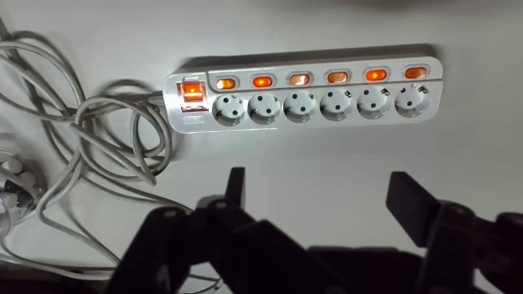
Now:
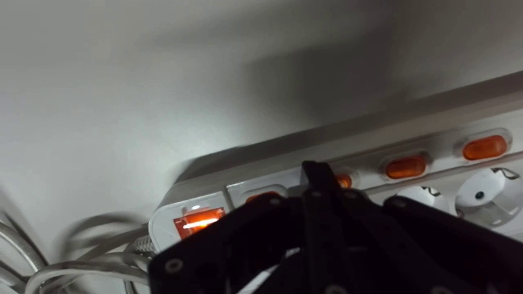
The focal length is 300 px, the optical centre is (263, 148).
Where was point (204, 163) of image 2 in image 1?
[197, 62]
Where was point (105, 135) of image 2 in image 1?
[144, 30]
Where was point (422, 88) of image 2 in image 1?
[321, 50]
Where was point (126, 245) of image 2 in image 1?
[139, 101]
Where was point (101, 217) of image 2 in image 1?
[128, 80]
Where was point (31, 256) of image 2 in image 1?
[79, 94]
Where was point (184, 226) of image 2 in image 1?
[181, 88]
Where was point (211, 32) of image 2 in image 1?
out of view
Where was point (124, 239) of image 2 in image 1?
[139, 97]
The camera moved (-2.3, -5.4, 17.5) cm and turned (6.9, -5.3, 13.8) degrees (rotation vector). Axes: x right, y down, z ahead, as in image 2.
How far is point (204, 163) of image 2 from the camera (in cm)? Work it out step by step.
Match in image 1: (197, 62)
Lens distortion: small
Without the rotation = (197, 62) rotated by (-6.9, 5.3, -13.8) degrees = (213, 115)
Disparity in y = 115 - 163 = -48 px
Pixels from centre = 115 - 148 = -33 px
Depth = (focal length * move down - pixels from centre * move ahead) / disparity = (300 * (-5.4) - (-33) * 17.5) / (-48) = (-1620 - (-577.5)) / (-48) = -1042.5 / (-48) = 21.7 cm
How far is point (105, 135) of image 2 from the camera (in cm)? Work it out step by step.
Match in image 1: (144, 30)
Lens distortion: small
Without the rotation = (144, 30) rotated by (-6.9, 5.3, -13.8) degrees = (160, 99)
Disparity in x = 160 - 105 = 55 px
Pixels from centre = 160 - 263 = -103 px
Depth = (focal length * move right - pixels from centre * move ahead) / disparity = (300 * (-2.3) - (-103) * 17.5) / 55 = (-690 - (-1802.5)) / 55 = 1112.5 / 55 = 20.2 cm
